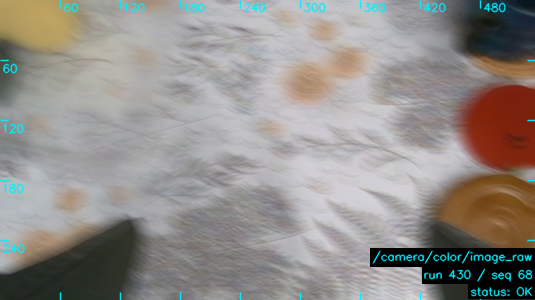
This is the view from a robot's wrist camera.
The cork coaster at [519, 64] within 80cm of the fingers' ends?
Yes
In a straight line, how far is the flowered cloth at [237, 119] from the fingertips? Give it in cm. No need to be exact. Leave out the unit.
30
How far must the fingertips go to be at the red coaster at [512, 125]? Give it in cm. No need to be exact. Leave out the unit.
33
